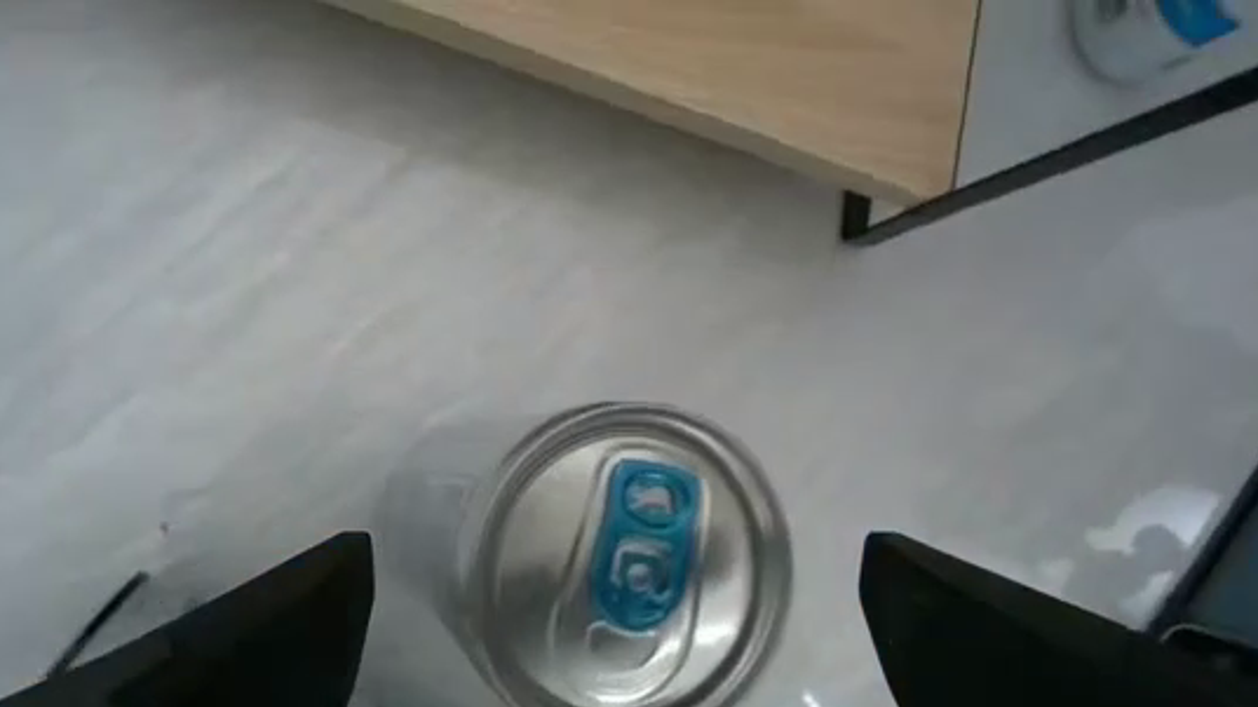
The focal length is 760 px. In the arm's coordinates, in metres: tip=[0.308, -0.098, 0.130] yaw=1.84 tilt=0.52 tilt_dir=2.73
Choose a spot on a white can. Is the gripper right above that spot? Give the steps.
White can: pixel (1137, 36)
Going straight down, the gripper lands at: (602, 561)
Gap right in the image ≈ 0.281 m
Gap up in the image ≈ 0.189 m
Image right, in the arm's axes = (cos(yaw), sin(yaw)) = (cos(1.84), sin(1.84)) = (-0.266, 0.964)
Image up, in the arm's axes = (-sin(yaw), cos(yaw)) = (-0.964, -0.266)
Move = gap right · image right + gap up · image up = 0.281 · (-0.266, 0.964) + 0.189 · (-0.964, -0.266) = (-0.257, 0.221) m
New position = tip + move = (0.308, -0.098) + (-0.257, 0.221) = (0.051, 0.123) m
Length of the move = √((-0.257)² + 0.221²) = 0.339 m
Lined up (within 0.02 m)? 0.339 ≥ 0.02, so no
